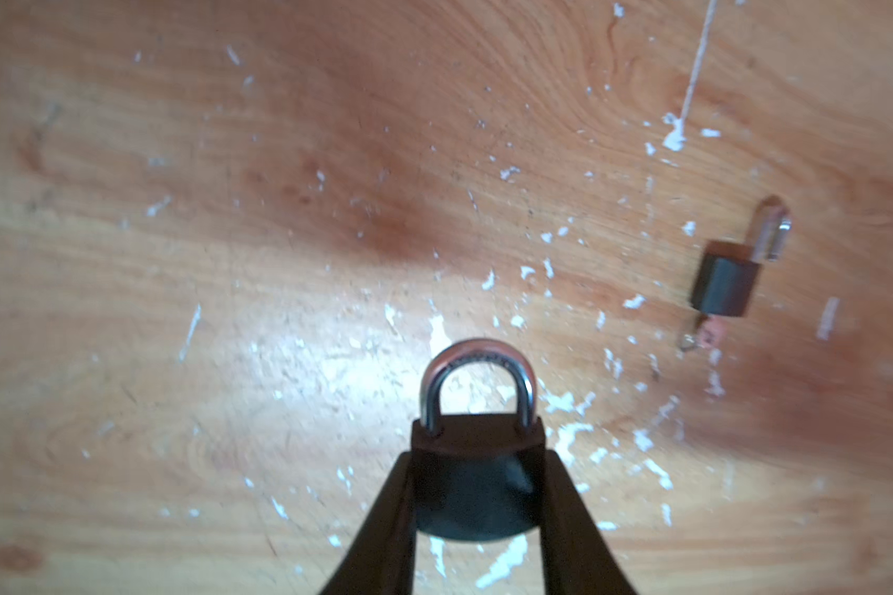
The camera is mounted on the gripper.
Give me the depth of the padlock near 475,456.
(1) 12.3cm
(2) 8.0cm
(2) 8.0cm
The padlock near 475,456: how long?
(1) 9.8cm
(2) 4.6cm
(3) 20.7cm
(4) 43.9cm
(2) 4.6cm
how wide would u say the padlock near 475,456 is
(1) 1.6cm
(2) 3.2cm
(2) 3.2cm
